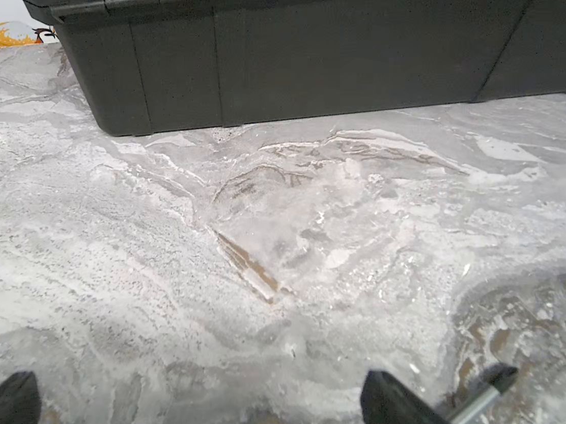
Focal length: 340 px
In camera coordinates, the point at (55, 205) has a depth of 0.195 meters.
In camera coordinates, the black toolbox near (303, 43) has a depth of 0.205 meters.
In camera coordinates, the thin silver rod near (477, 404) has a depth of 0.157 meters.
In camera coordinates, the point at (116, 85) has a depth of 0.197 meters.
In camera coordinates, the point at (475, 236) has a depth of 0.214 meters.
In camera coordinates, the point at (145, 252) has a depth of 0.183 meters.
